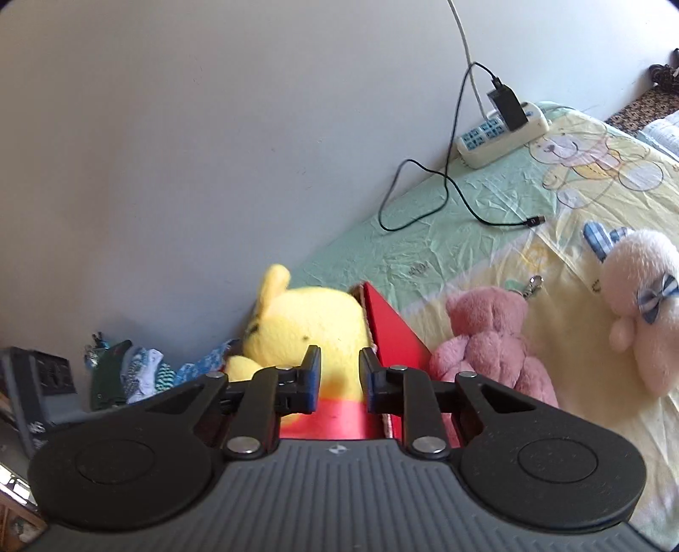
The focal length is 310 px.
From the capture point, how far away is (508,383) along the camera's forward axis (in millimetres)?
191

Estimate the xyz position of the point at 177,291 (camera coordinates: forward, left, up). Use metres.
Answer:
(0.720, 0.404, -0.041)

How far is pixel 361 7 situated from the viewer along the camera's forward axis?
14.93 inches

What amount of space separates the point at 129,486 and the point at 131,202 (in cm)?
70.9

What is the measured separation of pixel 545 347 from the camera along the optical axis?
229mm

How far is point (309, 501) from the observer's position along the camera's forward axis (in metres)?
0.042

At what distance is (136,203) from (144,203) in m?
0.022

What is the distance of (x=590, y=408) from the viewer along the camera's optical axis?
167mm

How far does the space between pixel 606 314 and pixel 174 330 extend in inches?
36.54

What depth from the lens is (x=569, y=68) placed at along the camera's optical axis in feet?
1.327

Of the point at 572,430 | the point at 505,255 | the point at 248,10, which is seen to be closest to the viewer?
the point at 572,430

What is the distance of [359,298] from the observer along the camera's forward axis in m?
0.241

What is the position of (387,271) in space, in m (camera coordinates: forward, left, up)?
(0.462, -0.071, 0.005)

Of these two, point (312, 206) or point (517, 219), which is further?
point (312, 206)

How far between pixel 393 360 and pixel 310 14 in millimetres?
525

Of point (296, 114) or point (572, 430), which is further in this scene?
point (296, 114)

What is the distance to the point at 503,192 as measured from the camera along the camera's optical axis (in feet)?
1.291

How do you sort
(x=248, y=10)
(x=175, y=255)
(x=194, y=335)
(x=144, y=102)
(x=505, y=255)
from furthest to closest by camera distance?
(x=194, y=335), (x=175, y=255), (x=144, y=102), (x=248, y=10), (x=505, y=255)

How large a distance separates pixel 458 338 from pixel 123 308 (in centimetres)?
87.4

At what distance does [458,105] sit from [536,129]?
0.498ft

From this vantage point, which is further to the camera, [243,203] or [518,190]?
[243,203]

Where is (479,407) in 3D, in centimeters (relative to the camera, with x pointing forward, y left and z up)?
(6.8, -3.5, -3.3)

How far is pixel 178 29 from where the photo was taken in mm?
376
